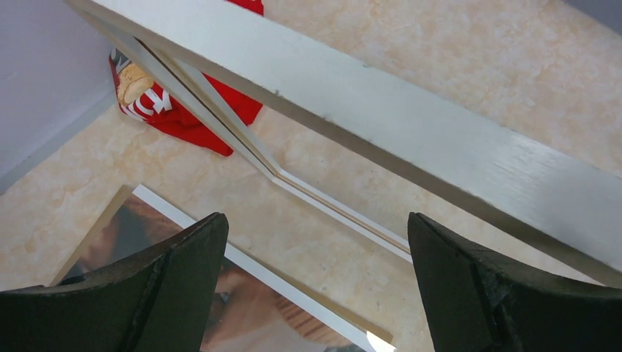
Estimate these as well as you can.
<question>L/R offset to the red cloth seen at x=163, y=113 from the tips (m)? Round it.</question>
<answer>left 0.21 meters</answer>
<question>How far into the scene is the red cloth, counting from the camera (m)? Round it.</question>
<answer>about 0.43 meters</answer>
